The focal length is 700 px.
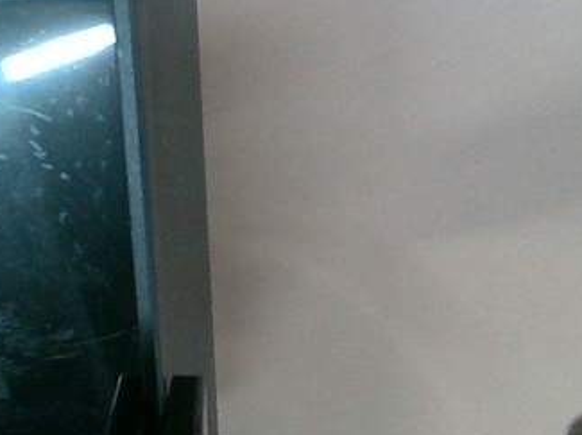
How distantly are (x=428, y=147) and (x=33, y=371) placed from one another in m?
0.159

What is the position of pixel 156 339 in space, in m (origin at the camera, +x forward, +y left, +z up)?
(0.135, 0.026, -0.024)

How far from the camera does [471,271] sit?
0.272m

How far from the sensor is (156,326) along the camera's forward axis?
134 mm

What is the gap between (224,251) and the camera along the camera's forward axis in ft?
0.874

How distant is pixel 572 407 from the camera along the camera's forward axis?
28.9 cm

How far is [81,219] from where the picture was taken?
213 millimetres

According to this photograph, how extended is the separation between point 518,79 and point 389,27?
4.8cm

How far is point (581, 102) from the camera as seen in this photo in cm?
24.9

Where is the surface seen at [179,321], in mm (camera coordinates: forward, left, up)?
(153, 25, -23)

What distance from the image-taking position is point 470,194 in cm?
26.0

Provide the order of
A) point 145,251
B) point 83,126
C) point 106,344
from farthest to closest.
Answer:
point 106,344 > point 83,126 > point 145,251

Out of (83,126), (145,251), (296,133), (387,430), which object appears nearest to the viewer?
(145,251)

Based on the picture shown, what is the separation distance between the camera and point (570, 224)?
10.44 inches

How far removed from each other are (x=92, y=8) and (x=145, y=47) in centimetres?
8.0

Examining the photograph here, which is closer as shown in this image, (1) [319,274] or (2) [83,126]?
(2) [83,126]

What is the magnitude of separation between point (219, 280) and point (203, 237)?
97 mm

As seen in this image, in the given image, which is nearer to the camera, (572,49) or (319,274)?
(572,49)

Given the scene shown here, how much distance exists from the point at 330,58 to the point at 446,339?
4.70 inches

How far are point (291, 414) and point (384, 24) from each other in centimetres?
16.1

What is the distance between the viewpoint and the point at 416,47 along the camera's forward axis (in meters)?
0.241

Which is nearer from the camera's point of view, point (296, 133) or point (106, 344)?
point (106, 344)

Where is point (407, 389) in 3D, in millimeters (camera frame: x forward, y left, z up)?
(290, -45, -68)
